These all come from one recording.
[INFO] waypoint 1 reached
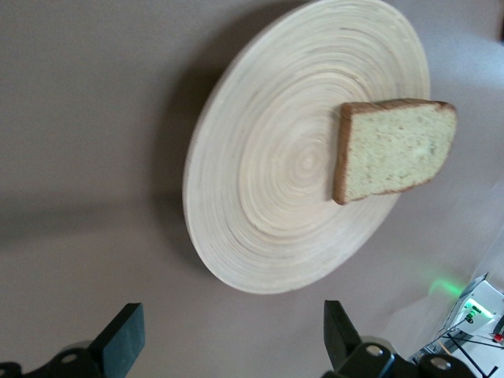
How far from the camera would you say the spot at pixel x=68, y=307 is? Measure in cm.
25.8
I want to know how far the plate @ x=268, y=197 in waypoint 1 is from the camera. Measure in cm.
31.4
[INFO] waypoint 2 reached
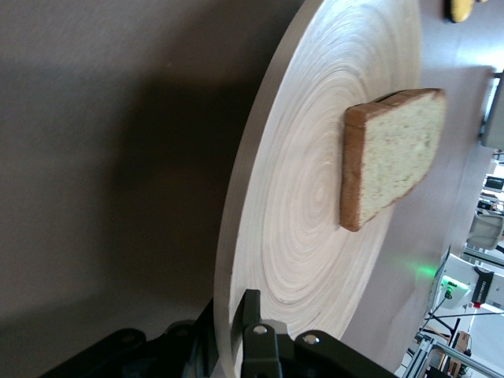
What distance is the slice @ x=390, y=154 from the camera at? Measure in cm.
25.2
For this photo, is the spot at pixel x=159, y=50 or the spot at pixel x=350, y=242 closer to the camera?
spot at pixel x=159, y=50
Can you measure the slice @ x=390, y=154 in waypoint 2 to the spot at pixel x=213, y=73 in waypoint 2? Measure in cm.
16.4
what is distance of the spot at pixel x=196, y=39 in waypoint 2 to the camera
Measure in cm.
15.0
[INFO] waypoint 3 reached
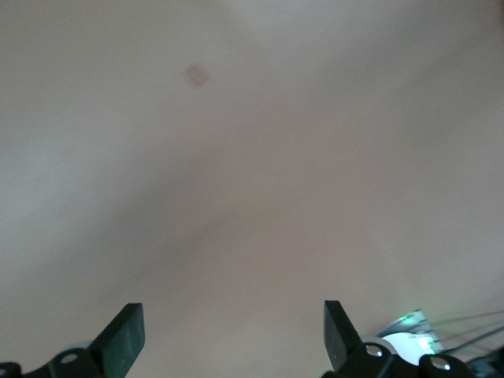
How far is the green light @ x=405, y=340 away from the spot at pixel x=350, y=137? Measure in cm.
48.0
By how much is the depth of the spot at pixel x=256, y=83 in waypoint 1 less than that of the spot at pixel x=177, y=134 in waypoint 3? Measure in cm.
23.1
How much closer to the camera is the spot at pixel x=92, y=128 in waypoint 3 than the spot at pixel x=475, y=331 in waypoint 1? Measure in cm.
60.6
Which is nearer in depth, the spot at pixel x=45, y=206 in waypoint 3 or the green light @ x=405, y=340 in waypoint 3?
spot at pixel x=45, y=206 in waypoint 3
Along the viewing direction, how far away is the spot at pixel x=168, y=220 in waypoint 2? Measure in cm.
16.5
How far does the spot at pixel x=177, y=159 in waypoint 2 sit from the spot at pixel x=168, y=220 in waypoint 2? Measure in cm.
3.4
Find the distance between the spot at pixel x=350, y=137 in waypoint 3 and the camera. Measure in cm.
50.2
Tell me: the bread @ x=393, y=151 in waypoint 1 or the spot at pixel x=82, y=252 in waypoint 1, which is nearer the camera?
spot at pixel x=82, y=252 in waypoint 1
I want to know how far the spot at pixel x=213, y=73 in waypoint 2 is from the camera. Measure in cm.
16.3
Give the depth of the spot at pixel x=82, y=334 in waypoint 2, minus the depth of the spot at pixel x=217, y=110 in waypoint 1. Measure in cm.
-7.2
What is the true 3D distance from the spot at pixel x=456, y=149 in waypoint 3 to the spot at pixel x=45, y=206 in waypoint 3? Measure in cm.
69.8
